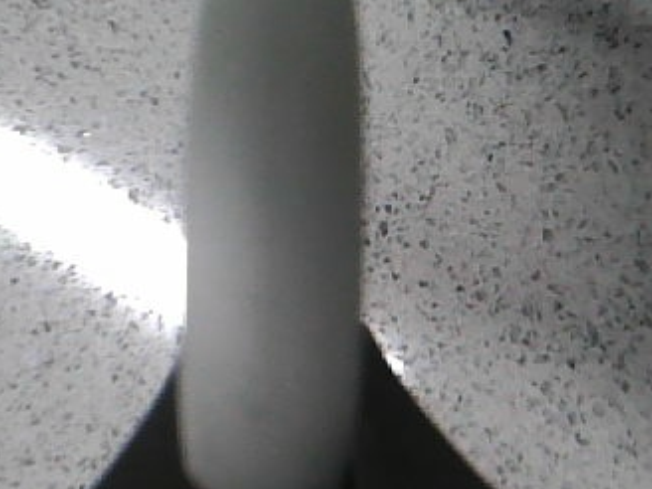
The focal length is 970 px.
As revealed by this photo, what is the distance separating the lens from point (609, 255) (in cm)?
27.0

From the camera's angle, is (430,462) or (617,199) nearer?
(430,462)

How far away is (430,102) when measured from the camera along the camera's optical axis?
0.276m

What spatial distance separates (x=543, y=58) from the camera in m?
0.271

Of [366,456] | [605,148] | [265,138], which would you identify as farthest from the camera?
[605,148]

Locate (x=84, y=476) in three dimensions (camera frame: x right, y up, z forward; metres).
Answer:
(-0.071, -0.067, 0.292)

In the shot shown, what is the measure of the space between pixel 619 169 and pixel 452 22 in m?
0.061

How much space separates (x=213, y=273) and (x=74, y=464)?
24.7cm

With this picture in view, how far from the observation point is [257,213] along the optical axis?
0.062 meters

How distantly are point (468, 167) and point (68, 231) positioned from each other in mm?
120

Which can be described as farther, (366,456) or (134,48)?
(134,48)

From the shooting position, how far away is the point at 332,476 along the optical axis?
0.234ft

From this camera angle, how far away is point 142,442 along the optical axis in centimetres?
9.0

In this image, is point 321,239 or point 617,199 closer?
point 321,239

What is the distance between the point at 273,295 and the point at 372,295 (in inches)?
8.58

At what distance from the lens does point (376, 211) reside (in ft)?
0.916

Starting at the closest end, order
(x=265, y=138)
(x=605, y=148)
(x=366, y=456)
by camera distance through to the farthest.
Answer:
(x=265, y=138)
(x=366, y=456)
(x=605, y=148)

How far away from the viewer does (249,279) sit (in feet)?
0.204

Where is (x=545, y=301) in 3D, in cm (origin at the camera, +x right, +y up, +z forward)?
(6.0, -1.5, 27.3)

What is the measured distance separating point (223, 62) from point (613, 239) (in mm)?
224

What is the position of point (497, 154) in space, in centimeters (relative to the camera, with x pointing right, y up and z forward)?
(4.8, 2.5, 27.4)

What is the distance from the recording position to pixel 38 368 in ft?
0.964
